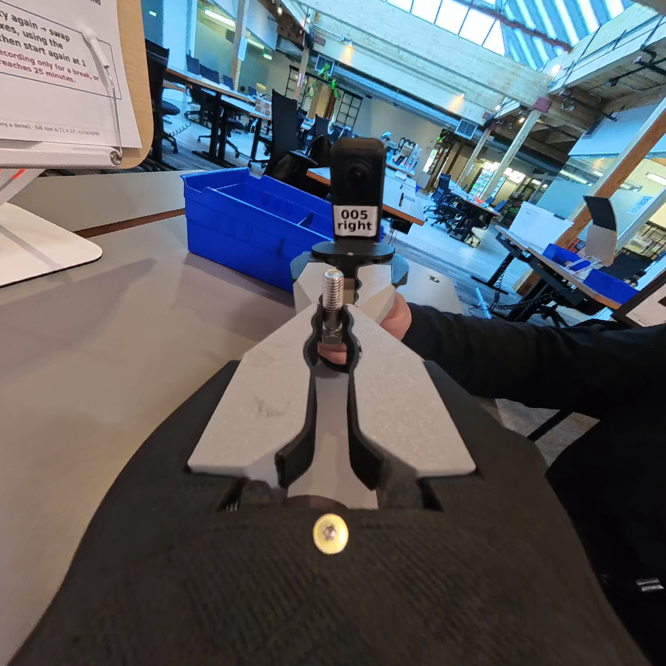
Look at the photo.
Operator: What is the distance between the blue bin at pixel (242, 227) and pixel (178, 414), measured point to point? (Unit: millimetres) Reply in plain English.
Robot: Measured point to point, the blue bin at pixel (242, 227) and pixel (178, 414) are 362 mm apart.
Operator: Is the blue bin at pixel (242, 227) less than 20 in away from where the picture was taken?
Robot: yes
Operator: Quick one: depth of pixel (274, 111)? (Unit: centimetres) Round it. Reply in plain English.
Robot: Along the camera's viewing axis, pixel (274, 111) is 200 cm out.
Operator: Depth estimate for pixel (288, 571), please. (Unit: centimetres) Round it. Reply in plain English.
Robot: Pixel (288, 571) is at a depth of 5 cm.
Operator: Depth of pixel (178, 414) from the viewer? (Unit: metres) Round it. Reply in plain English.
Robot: The distance from the camera to pixel (178, 414) is 0.08 m.
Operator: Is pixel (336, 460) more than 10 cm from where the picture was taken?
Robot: yes
